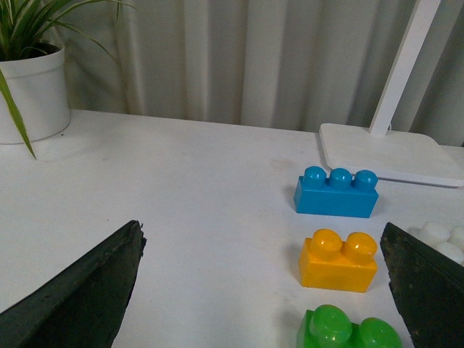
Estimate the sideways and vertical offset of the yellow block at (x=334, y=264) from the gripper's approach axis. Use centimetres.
You'd move 8.5 cm right and 13.5 cm down.

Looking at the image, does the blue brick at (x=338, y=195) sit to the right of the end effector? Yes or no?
Yes

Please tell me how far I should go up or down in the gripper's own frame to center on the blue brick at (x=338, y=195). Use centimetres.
Move the gripper 13.2 cm down.

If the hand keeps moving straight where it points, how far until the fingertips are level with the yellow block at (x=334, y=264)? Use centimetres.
11.2 cm in the pointing direction.

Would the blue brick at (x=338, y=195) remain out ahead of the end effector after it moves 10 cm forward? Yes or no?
Yes

